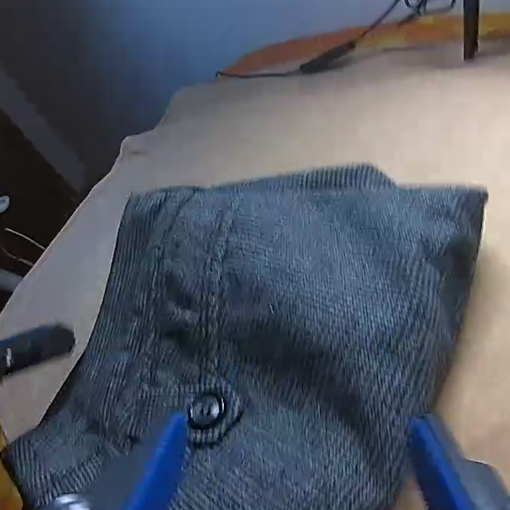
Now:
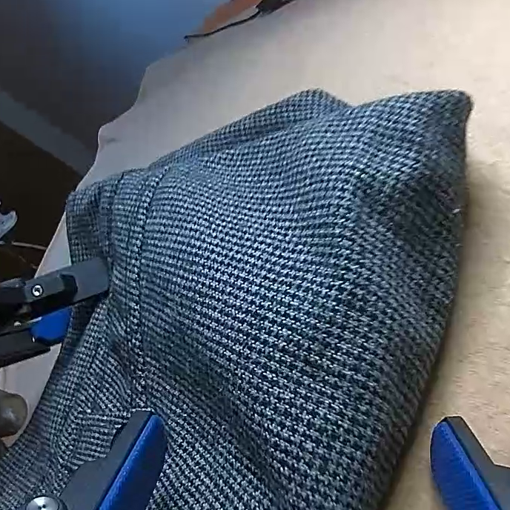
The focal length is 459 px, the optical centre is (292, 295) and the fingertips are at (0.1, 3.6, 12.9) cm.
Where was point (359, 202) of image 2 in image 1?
[424, 256]
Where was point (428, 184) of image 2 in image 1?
[459, 252]
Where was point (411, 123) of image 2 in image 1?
[452, 207]
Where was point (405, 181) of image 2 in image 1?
[446, 247]
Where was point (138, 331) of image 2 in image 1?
[218, 321]
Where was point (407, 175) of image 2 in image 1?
[447, 243]
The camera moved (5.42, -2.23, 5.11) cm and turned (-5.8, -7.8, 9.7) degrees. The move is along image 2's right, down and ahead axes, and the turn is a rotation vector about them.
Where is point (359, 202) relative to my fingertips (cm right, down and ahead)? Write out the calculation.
In image 1: (424, 256)
Lens distortion: small
Without the rotation = (424, 256) rotated by (5.8, 7.8, -9.7) degrees = (484, 177)
Parallax in x = 484 - 359 = 125 px
Pixels from centre = 484 - 292 = 192 px
Depth = (focal length * move right - pixels from centre * move ahead) / parallax = (459 * 5.42 - 192 * 5.11) / 125 = (2487.78 - 981.12) / 125 = 1506.66 / 125 = 12.1 cm
Right of the camera = (x - centre x) * depth / focal length = (359 - 292) * 12.1 / 459 = 1.8 cm
Down from the camera = (y - centre y) * depth / focal length = (202 - 295) * 12.1 / 459 = -2.5 cm
Offset = (right, down, depth) - fingertips = (1.8, -2.5, 12.1) - (0.1, 3.6, 12.9) = (1.7, -6.1, -0.8) cm
Would the fingertips close on that exact spot? no
